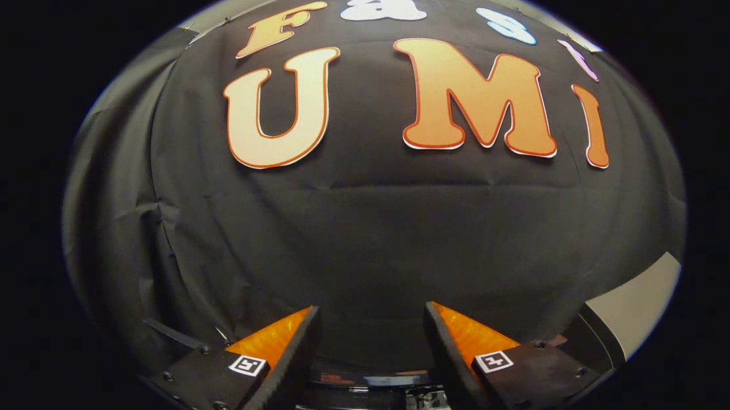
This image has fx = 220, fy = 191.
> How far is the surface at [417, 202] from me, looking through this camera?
The camera is 43.7cm from the surface at [417, 202].
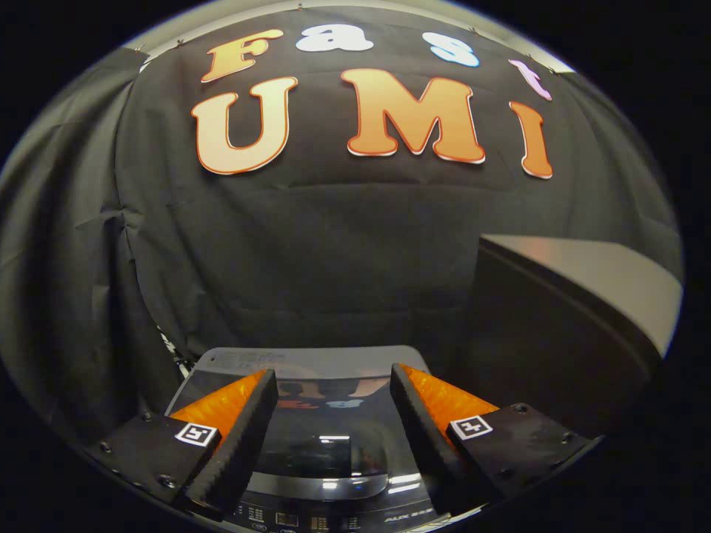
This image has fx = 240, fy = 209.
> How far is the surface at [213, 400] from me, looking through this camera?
The camera is 8.7cm from the surface at [213, 400].
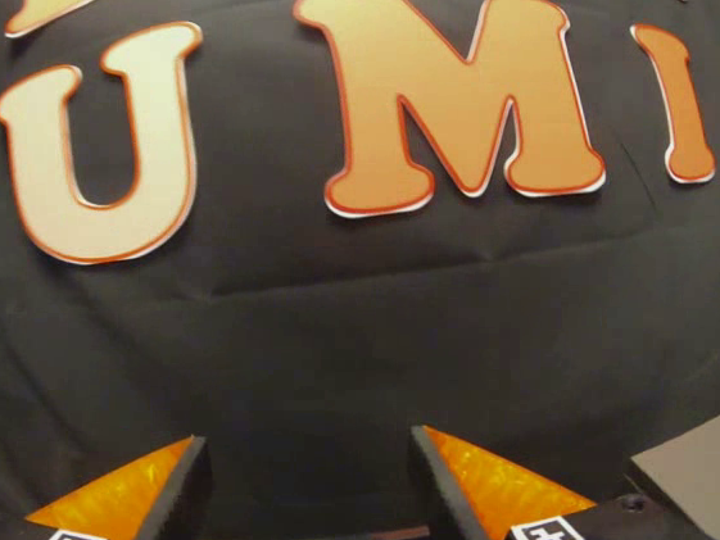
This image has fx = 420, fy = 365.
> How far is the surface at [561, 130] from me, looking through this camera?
The camera is 48.1cm from the surface at [561, 130].
